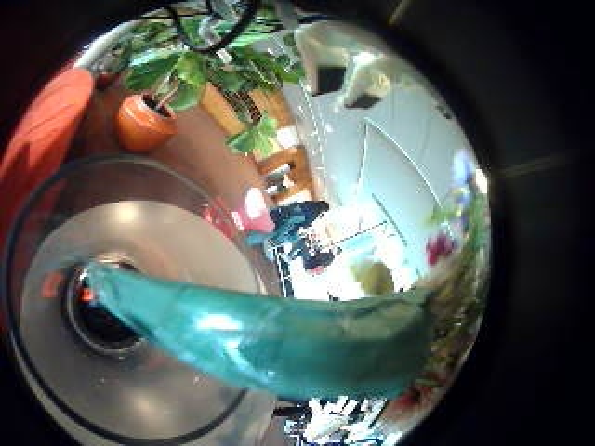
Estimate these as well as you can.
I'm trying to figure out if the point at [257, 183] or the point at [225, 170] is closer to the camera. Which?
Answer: The closer one is the point at [225, 170].
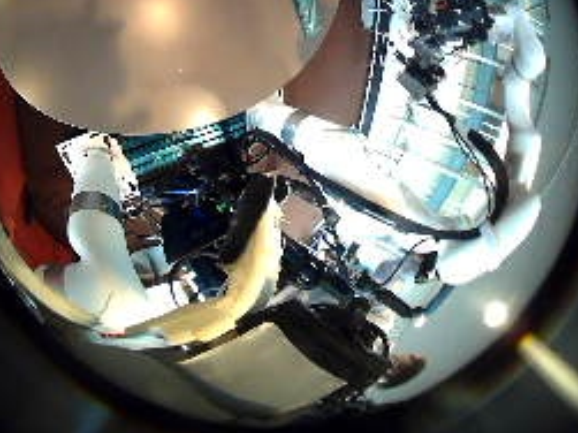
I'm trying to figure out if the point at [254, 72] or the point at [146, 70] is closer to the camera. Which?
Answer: The closer one is the point at [146, 70].
